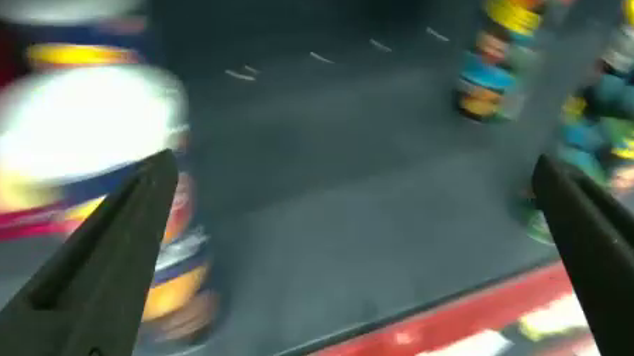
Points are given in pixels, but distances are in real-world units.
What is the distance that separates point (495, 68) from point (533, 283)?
0.722ft

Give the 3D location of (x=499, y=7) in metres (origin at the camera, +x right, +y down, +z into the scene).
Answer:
(0.173, -0.161, 0.437)

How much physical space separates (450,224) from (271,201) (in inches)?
6.70

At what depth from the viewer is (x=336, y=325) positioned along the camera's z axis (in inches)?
14.12

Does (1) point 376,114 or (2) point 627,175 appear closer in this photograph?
(2) point 627,175

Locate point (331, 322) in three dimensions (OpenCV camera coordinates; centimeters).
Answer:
(1.3, 11.4, 36.1)

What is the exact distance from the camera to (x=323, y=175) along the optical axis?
473 millimetres

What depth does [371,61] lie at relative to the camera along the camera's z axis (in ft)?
1.850

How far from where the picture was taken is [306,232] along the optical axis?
1.388 feet

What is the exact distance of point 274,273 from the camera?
1.289ft

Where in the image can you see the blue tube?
(83, 152)

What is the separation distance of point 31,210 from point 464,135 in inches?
16.95

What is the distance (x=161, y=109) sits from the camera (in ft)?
0.683

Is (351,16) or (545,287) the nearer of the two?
(545,287)

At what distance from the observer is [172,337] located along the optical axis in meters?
0.325

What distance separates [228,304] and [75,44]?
0.218m

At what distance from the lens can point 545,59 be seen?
610 millimetres
